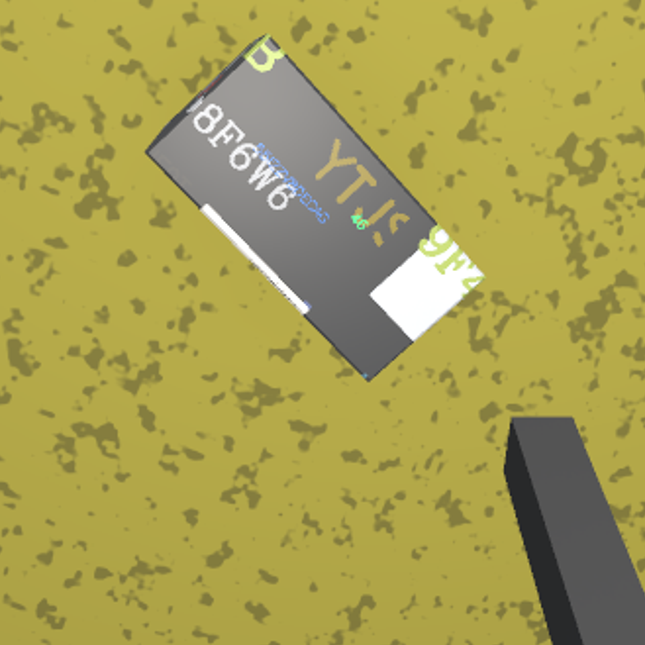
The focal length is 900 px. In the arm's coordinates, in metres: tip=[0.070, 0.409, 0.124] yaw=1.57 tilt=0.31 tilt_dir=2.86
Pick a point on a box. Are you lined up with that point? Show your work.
Box: at (314, 208)
Where the gripper would land: (231, 246)
Error right in the picture ≈ 0.019 m
Error up in the picture ≈ 0.026 m
Picture right, in the arm's axes = (cos(yaw), sin(yaw)) = (cos(1.57), sin(1.57)) = (0.001, 1.000)
Picture up, in the arm's axes = (-sin(yaw), cos(yaw)) = (-1.000, 0.001)
Move = error right * picture right + error up * picture up = 0.019 * (0.001, 1.000) + 0.026 * (-1.000, 0.001) = (-0.026, 0.019) m
Goal = tip + move = (0.070, 0.409) + (-0.026, 0.019) = (0.044, 0.428) m
Length of the move = sqrt((-0.026)^2 + 0.019^2) = 0.032 m
Lined up (within 0.02 m)? 0.032 >= 0.02, so no
